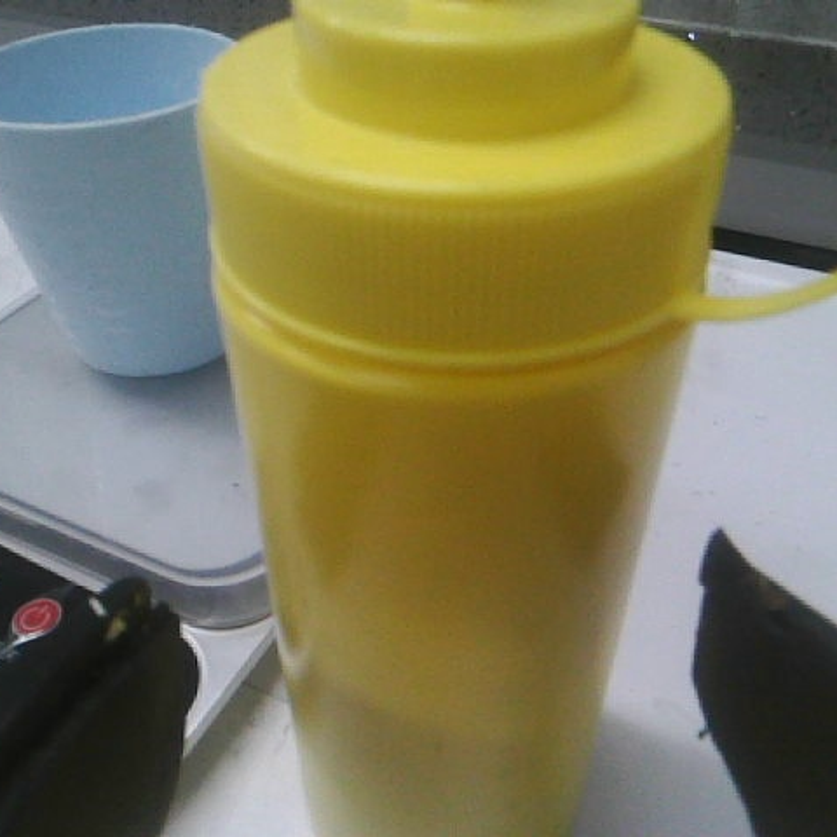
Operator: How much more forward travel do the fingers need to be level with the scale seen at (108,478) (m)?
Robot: It's 0.110 m.
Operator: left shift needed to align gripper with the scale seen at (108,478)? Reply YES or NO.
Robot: YES
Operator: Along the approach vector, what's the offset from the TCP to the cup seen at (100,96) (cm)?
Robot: About 17.2 cm along the axis.
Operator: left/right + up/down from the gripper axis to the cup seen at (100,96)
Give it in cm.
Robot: Aligning the claw with the cup seen at (100,96) in gripper coordinates takes 9.7 cm to the left and 6.5 cm up.
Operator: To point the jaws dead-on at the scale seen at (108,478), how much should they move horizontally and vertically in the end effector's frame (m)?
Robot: Move 0.086 m to the left and 0.030 m down.
